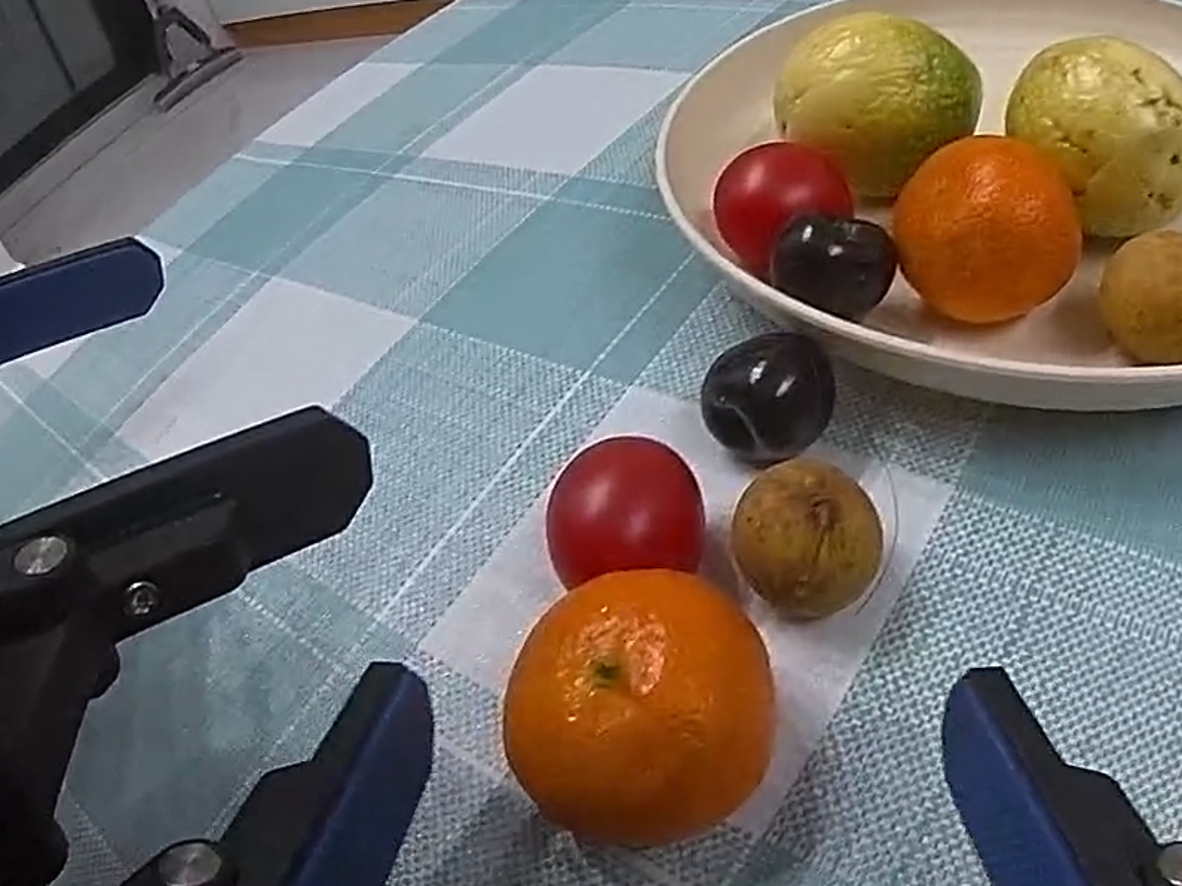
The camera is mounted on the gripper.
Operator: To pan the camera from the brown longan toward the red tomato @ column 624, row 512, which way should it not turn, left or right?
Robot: Right
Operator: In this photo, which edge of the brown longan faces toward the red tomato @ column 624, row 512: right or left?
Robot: Left
